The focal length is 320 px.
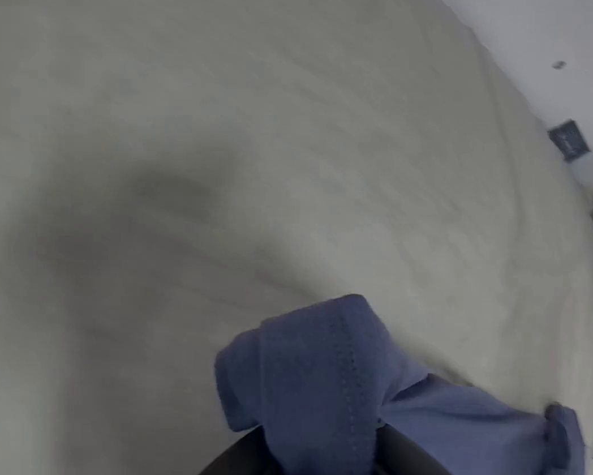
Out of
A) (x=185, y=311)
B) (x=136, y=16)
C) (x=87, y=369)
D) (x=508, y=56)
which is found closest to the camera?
(x=87, y=369)

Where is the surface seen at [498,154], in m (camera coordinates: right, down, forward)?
(0.316, -0.137, 0.435)

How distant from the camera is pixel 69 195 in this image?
0.463 feet

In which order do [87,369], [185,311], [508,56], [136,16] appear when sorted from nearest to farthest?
[87,369], [185,311], [136,16], [508,56]

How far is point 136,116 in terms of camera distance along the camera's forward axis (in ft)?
0.56

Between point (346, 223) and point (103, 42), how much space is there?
0.22 meters

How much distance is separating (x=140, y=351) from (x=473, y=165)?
40.4 centimetres

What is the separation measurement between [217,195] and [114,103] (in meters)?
0.09

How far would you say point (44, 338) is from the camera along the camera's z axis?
11.7 cm

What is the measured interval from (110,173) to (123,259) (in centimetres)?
4.8

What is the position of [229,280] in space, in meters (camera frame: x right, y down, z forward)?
(-0.036, 0.023, 0.171)

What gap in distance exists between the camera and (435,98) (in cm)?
37.4

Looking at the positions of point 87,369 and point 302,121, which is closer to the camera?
point 87,369

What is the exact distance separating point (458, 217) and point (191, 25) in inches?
11.98

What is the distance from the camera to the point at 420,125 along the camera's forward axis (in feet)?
1.07

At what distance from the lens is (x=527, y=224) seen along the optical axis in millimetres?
412

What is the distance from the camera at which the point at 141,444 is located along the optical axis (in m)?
0.12

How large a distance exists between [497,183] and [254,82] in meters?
0.35

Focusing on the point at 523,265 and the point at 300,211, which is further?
the point at 523,265

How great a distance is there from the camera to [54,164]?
140mm

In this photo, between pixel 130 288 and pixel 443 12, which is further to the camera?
pixel 443 12

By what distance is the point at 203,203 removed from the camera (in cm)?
17.8

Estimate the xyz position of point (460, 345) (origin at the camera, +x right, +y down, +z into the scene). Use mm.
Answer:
(144, 94, 249)
